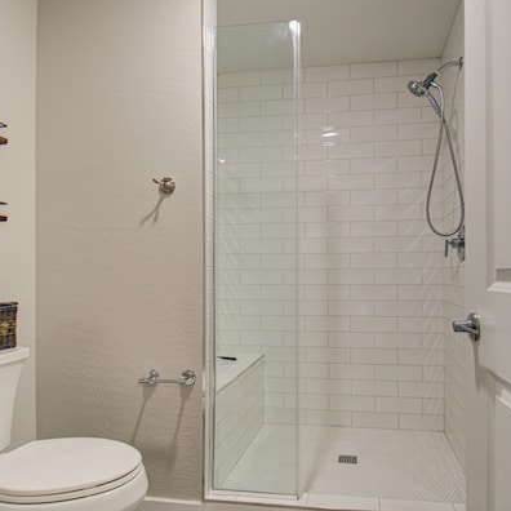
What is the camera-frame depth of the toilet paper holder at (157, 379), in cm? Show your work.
Edges: (140, 378), (196, 379)
Real size parallel to the image plane ≈ 25.3 cm
Size in pixels = √((196 - 140)² + (379 - 378)²) = 56 px
Focal length ≈ 430 px
Distance from the camera = focal length × real size / size in pixels = 430 × 25.3 / 56 = 194.3 cm
